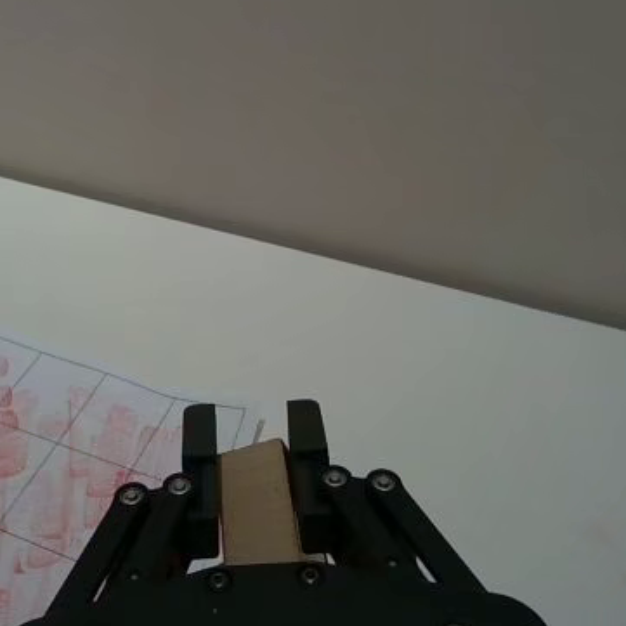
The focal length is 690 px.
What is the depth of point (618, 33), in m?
0.274
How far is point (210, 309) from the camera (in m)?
0.343
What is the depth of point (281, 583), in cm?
10.8
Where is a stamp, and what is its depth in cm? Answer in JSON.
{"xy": [257, 503], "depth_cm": 14.6}
